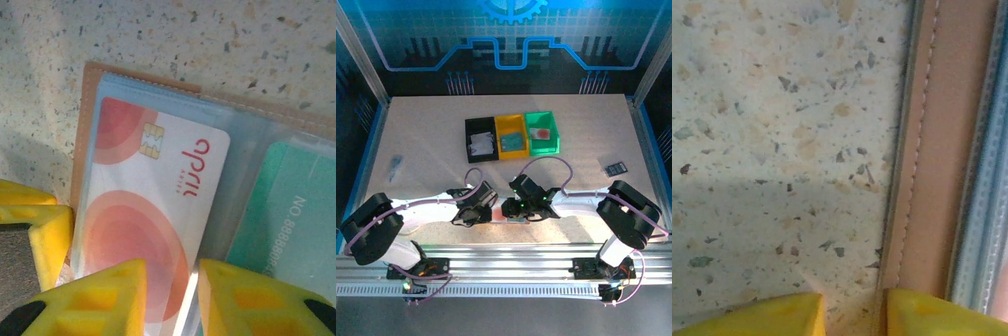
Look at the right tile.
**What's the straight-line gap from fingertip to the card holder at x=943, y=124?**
0.048 m

